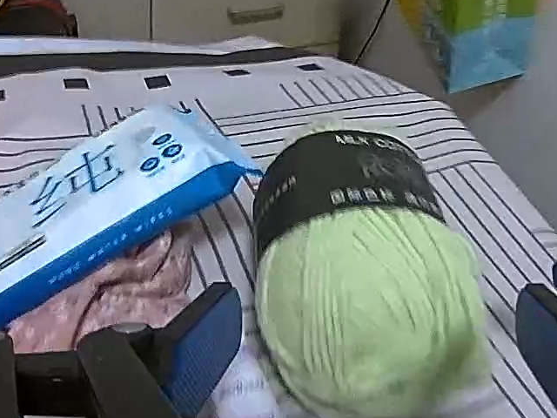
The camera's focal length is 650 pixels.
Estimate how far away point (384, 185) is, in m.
0.232
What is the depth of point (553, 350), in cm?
12.0
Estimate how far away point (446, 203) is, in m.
0.345
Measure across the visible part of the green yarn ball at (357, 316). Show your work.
Physical size ≈ 7.2 cm
Endpoints: (261, 331), (481, 298)
Size in the image = sqrt((481 - 261)^2 + (331 - 298)^2) = 222 px
